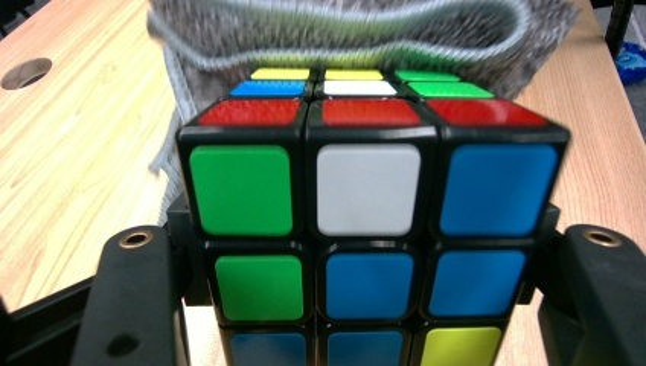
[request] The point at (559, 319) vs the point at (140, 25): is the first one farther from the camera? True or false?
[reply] false
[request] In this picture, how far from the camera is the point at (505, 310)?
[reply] 7.3 cm
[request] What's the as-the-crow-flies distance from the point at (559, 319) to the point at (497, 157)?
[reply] 3.6 cm
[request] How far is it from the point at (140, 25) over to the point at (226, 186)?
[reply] 38.7 cm
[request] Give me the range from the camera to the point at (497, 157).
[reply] 5.6 cm
